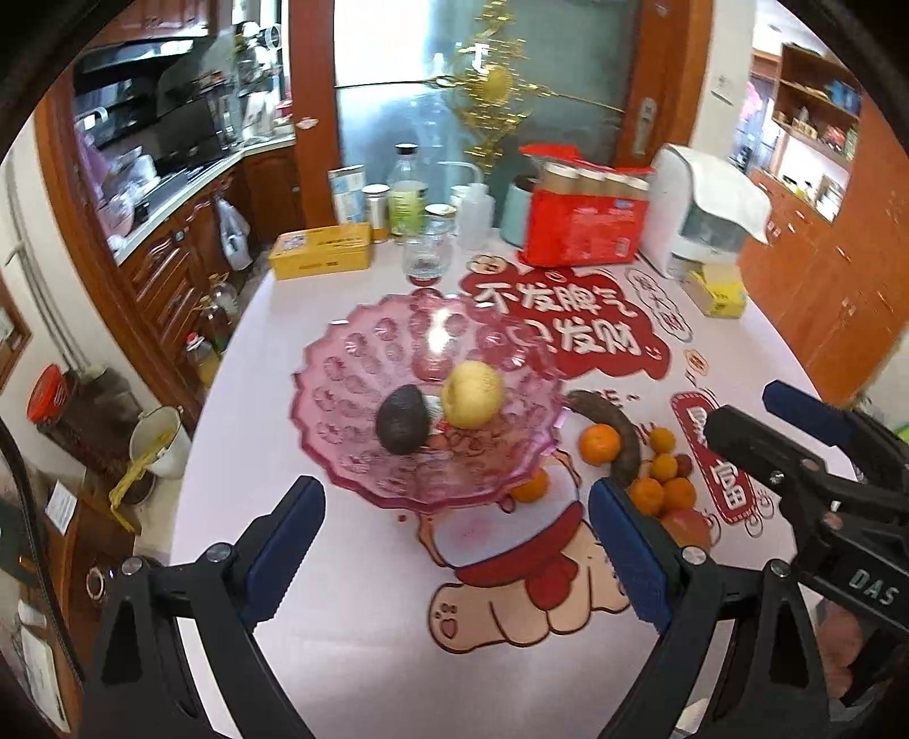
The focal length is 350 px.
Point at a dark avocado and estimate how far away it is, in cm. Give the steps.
Location: (402, 420)
Edges: (389, 395), (418, 449)
Size in the image = sqrt((418 - 389)^2 + (449 - 395)^2) = 61 px
Actual size: about 6.0 cm
Depth = focal length * actual size / size in the image = 350 * 6.0 / 61 = 34.4 cm
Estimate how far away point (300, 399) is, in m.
0.322
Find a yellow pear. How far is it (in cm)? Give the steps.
Location: (473, 394)
Edges: (451, 425), (492, 367)
Size in the image = sqrt((492 - 451)^2 + (425 - 367)^2) = 71 px
Actual size: about 7.1 cm
Depth = focal length * actual size / size in the image = 350 * 7.1 / 71 = 35.0 cm
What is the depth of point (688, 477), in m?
0.352
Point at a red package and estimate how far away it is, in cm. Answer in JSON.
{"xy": [586, 225], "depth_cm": 55.2}
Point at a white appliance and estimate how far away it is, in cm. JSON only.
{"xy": [691, 216], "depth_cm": 51.1}
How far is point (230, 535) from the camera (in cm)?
28.5
